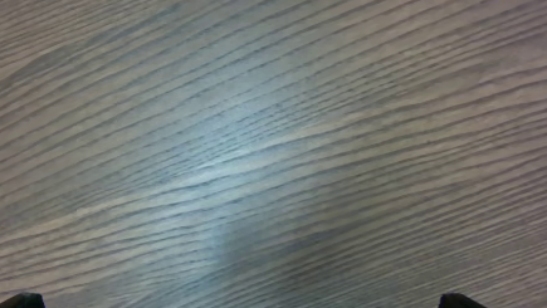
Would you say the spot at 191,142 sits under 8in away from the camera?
no
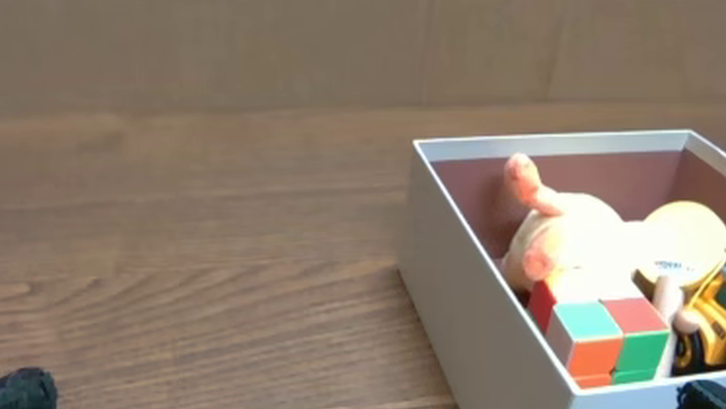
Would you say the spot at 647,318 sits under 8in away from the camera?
no
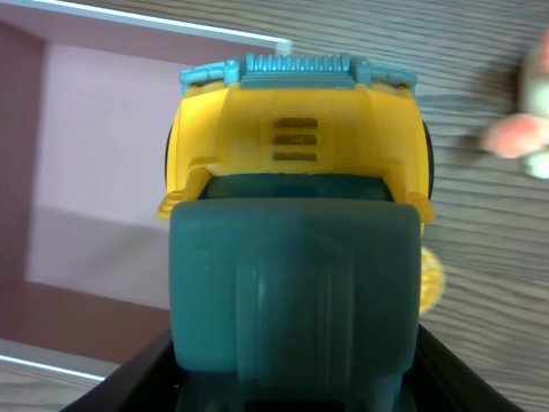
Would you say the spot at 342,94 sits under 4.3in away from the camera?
yes
